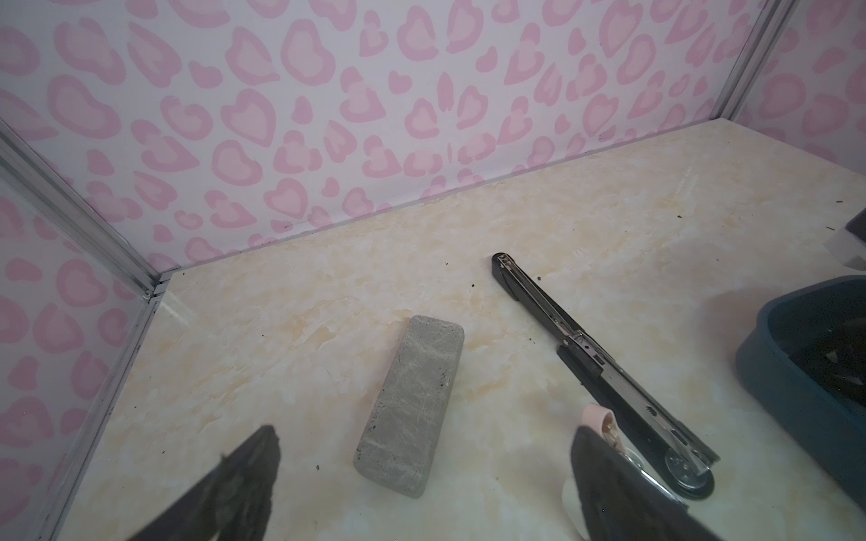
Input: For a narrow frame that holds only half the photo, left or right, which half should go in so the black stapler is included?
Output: right
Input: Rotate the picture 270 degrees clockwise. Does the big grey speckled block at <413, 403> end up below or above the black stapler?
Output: below
